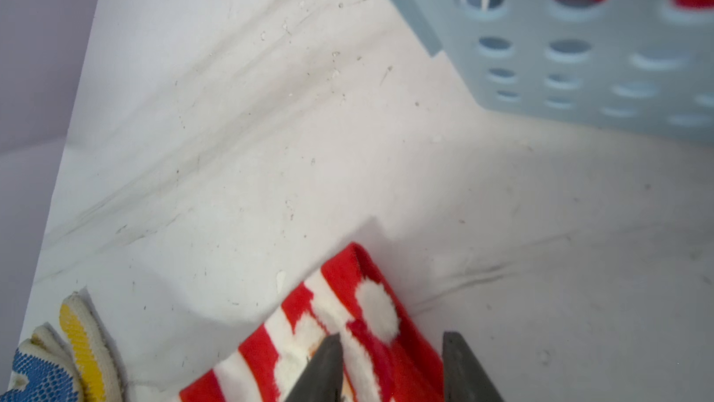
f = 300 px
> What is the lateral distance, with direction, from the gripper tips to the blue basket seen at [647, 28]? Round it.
5 centimeters to the right.
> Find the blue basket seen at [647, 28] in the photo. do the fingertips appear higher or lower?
Lower.
